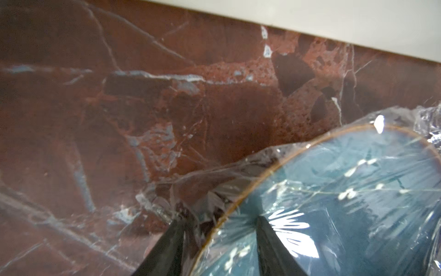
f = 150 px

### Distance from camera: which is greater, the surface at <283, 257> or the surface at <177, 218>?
The surface at <177, 218>.

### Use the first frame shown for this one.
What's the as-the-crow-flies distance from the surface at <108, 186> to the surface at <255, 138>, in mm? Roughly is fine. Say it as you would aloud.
Eighty-eight millimetres.

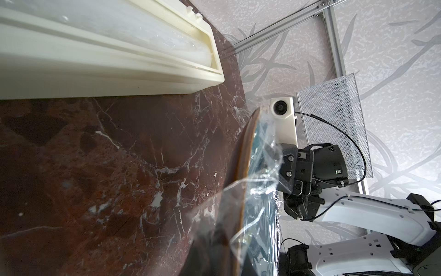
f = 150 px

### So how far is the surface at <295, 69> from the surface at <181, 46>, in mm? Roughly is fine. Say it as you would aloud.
Six hundred fifty-eight millimetres.

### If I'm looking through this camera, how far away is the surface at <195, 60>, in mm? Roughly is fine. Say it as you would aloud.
Two hundred two millimetres.

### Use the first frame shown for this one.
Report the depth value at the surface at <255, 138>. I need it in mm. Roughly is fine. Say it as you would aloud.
One hundred millimetres.

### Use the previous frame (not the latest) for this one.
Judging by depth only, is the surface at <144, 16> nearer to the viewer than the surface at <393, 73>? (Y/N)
Y.

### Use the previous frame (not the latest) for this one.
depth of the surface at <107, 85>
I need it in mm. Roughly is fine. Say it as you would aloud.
Seventy-four millimetres.

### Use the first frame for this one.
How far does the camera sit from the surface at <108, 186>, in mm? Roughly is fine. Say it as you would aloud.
Eighty-four millimetres.

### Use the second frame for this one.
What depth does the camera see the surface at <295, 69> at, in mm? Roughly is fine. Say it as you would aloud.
Six hundred eighty-three millimetres.

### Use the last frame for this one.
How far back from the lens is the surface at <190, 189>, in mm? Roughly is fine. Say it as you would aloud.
Two hundred sixty-two millimetres.

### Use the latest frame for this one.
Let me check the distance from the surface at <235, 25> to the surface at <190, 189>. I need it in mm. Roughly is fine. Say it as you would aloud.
Six hundred seven millimetres.

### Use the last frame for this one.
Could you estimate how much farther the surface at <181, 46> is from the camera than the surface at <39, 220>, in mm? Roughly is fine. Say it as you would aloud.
Sixty-seven millimetres.

